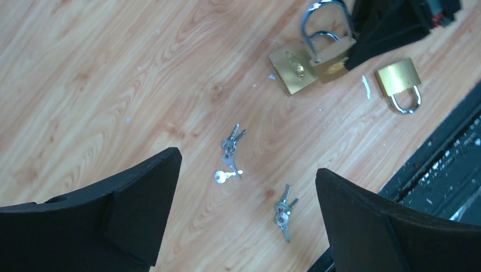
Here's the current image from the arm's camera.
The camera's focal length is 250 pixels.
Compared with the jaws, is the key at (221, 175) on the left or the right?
left

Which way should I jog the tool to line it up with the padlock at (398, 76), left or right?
right

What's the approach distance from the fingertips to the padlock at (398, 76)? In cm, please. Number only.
20.0

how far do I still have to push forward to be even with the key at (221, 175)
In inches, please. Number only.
4.3

